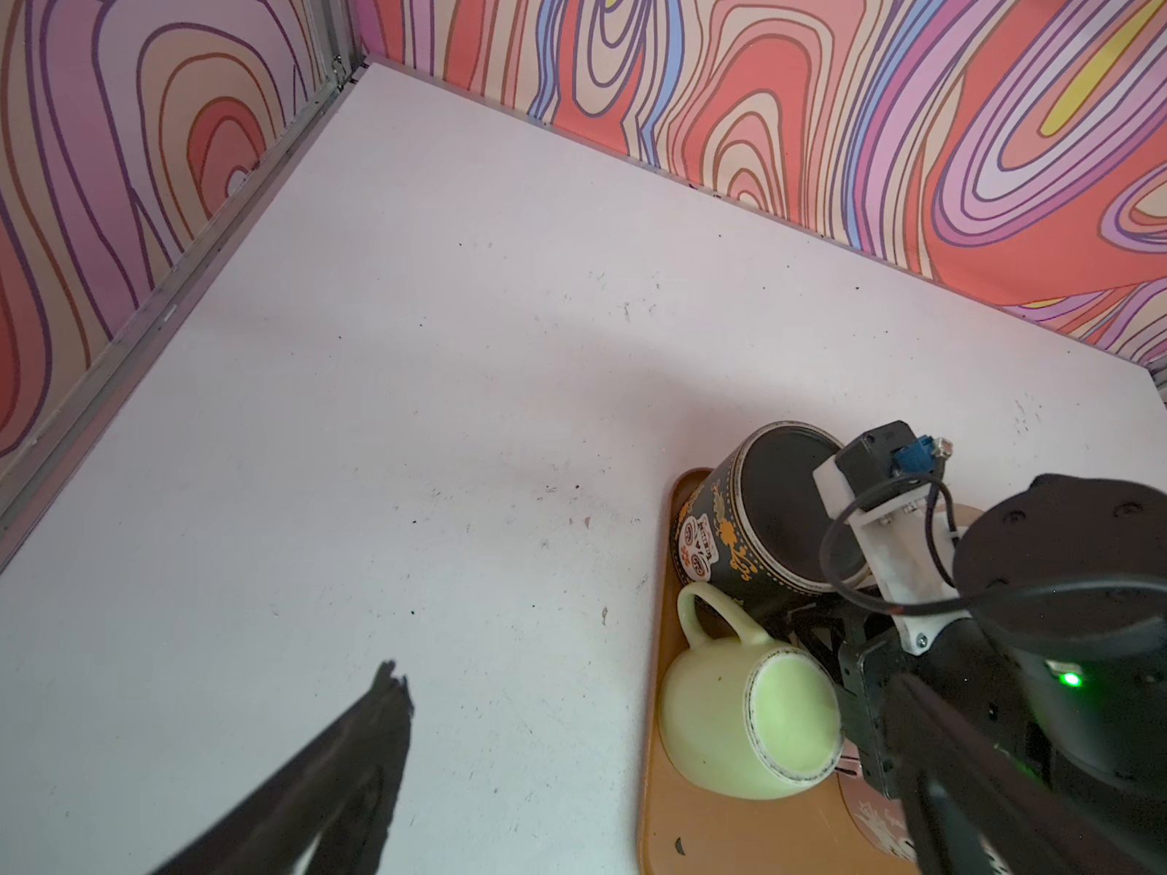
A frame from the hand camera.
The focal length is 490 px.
What's the camera's distance to the orange tray?
Answer: Looks like 30.8cm.
Tell me how wide the pale green mug located at (737, 719) is.
Answer: 10.9cm
between the black mug located at (731, 523) and the pale green mug located at (737, 719) which is further from camera
Answer: The black mug is further.
